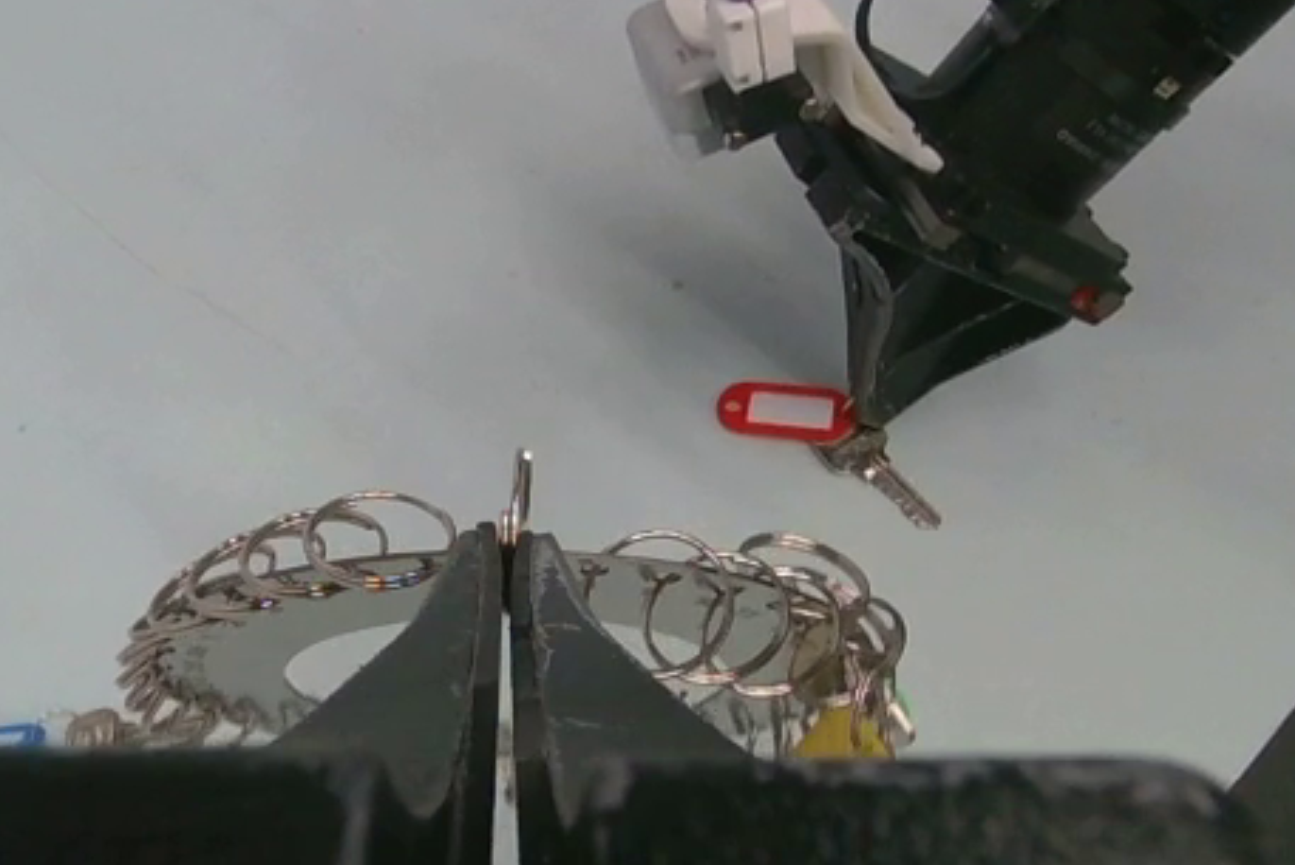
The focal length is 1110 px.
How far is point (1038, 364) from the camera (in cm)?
39.2
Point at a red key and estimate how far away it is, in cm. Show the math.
Pixel: (809, 415)
Edges: (717, 407), (850, 417)
Size in the image = √((850 - 717)² + (417 - 407)²) = 133 px
Actual size ≈ 4.6 cm
Depth = focal length × actual size / size in the image = 1110 × 4.6 / 133 = 38.4 cm
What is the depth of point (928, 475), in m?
0.378
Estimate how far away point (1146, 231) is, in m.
0.413
